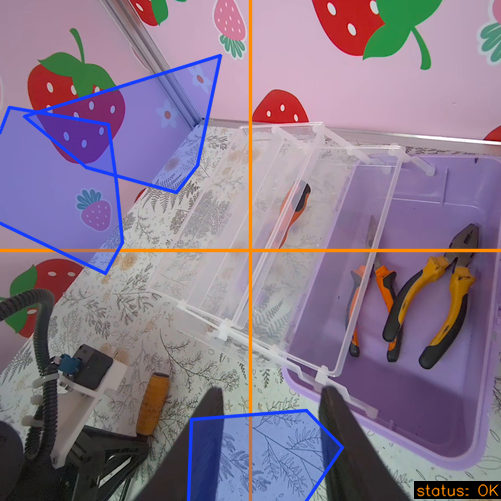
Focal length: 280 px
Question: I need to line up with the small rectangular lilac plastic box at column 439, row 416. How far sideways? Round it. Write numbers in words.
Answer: Right by six inches.

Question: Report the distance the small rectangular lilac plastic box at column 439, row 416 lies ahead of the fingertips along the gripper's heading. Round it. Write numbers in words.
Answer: Four inches.

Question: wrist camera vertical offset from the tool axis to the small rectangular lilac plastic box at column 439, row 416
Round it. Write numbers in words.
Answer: Down by six inches.

